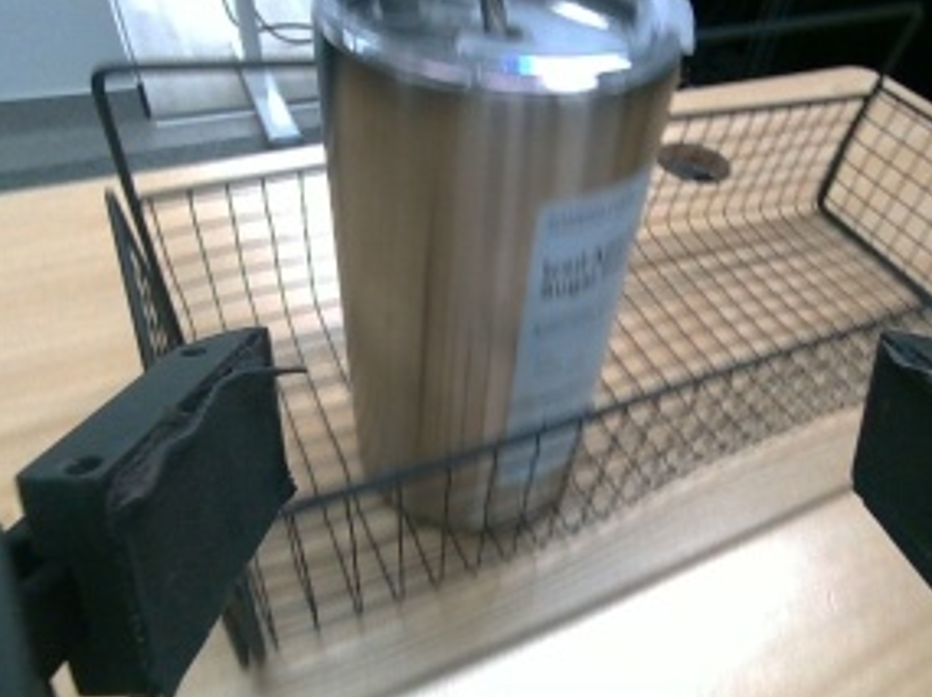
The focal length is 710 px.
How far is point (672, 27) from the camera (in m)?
0.158
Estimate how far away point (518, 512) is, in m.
0.253
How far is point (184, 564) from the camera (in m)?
0.070
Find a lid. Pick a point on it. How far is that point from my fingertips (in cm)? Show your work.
Where the fingertips would meet: at (590, 389), depth ≈ 11.2 cm
Lid: at (596, 37), depth ≈ 15.9 cm
Forward = object depth - fingertip depth = 15.9 - 11.2 = 4.7 cm
Right of the fingertips ≈ 0.6 cm
Down from the fingertips ≈ -7.8 cm
Straight-line distance = √(forward² + right² + down²) = √(4.7² + 0.6² + (-7.8)²) = 9.1 cm
